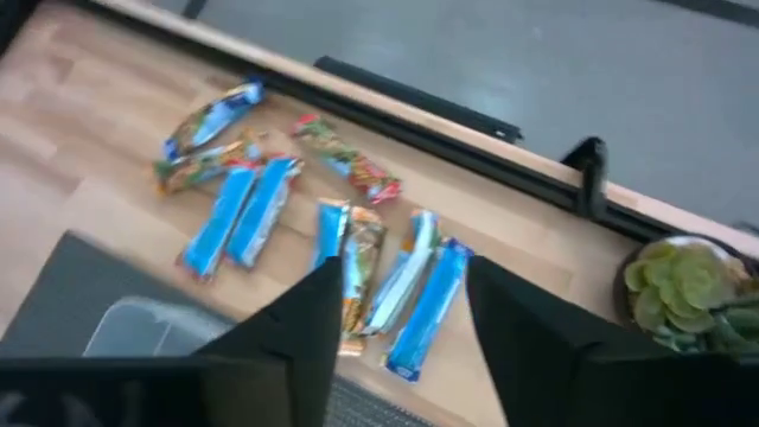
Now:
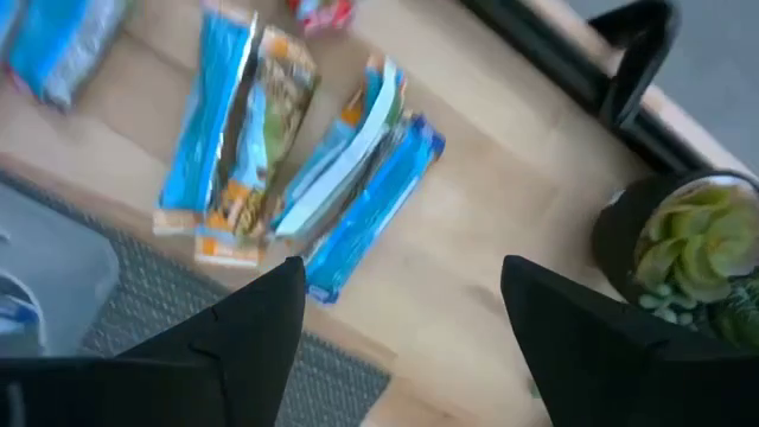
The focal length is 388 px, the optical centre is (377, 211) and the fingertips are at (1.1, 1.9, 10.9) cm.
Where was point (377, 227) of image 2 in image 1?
[438, 315]
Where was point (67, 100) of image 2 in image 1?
[252, 265]
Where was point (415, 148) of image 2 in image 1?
[453, 259]
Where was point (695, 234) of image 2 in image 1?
[662, 280]
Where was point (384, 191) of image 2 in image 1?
[438, 290]
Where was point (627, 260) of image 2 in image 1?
[628, 312]
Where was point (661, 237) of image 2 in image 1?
[639, 287]
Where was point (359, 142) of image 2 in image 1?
[414, 261]
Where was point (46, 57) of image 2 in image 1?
[244, 244]
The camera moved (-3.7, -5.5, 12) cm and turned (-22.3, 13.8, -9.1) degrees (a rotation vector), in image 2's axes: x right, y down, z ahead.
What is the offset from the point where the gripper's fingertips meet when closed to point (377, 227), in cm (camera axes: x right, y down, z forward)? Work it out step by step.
Same point in image 1: (438, 315)
Lens distortion: small
Corrected for the turn = (438, 315) rotated by (22.3, -13.8, 9.1) degrees = (338, 162)
Parallax in y = 162 - 227 = -65 px
Pixels from centre = 162 - 211 = -49 px
Depth = (focal length * move down - pixels from centre * move ahead) / parallax = (388 * (-5.5) - (-49) * 12) / (-65) = (-2134 - (-588)) / (-65) = -1546 / (-65) = 23.8 cm
Right of the camera = (x - centre x) * depth / focal length = (377 - 377) * 23.8 / 388 = 0.0 cm
Down from the camera = (y - centre y) * depth / focal length = (227 - 211) * 23.8 / 388 = 1.0 cm
Offset = (right, down, depth) - fingertips = (0.0, 1.0, 23.8) - (1.1, 1.9, 10.9) = (-1.1, -0.9, 12.9) cm
If I closed now, would that point be between the fingertips? no
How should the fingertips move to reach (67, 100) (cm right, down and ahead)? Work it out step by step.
Same point in image 1: (252, 265)
Lens distortion: small
Corrected for the turn = (252, 265) rotated by (22.3, -13.8, 9.1) degrees = (135, 76)
Parallax in x = 135 - 67 = 68 px
Pixels from centre = 135 - 377 = -242 px
Depth = (focal length * move right - pixels from centre * move ahead) / parallax = (388 * (-3.7) - (-242) * 12) / 68 = (-1435.6 - (-2904)) / 68 = 1468.4 / 68 = 21.6 cm
Right of the camera: about -17.6 cm
Down from the camera: about -6.3 cm
Offset = (right, down, depth) - fingertips = (-17.6, -6.3, 21.6) - (1.1, 1.9, 10.9) = (-18.7, -8.2, 10.7) cm
If I closed now, would that point be between the fingertips? no
